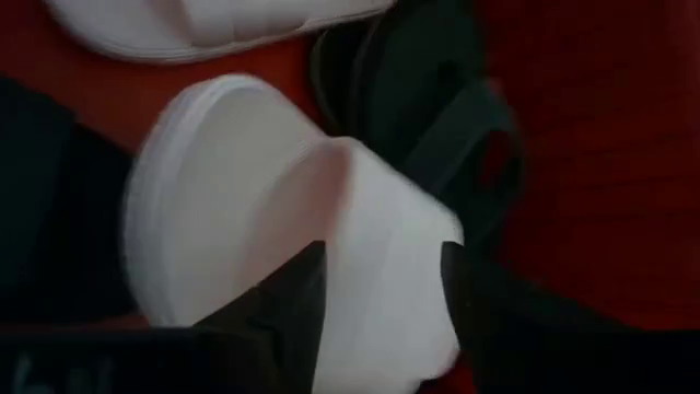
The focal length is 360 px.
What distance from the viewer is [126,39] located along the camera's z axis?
19.7 cm

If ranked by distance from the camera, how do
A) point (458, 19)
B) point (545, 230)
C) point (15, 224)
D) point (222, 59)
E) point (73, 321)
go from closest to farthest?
point (15, 224) < point (73, 321) < point (222, 59) < point (458, 19) < point (545, 230)

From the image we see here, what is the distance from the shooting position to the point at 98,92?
193mm

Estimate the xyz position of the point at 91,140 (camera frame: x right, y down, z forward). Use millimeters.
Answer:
(-117, -27, 157)

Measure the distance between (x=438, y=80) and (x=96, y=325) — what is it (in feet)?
0.84

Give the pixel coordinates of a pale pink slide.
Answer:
(273,208)

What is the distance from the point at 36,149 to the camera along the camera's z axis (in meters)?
0.13

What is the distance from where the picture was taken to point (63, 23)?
0.18 metres

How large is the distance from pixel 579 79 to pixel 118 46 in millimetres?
341

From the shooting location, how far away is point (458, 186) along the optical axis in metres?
0.25

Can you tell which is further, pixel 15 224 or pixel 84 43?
pixel 84 43

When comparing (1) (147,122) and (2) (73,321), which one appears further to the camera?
(1) (147,122)

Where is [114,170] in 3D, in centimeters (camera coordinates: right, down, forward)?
(-11.1, -1.4, 16.4)

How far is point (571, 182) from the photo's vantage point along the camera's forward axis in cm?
34.0

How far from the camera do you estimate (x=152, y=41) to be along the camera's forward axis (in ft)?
0.68

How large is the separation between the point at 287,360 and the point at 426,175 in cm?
17.3

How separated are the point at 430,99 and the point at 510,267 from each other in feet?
0.76

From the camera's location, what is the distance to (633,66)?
272 mm
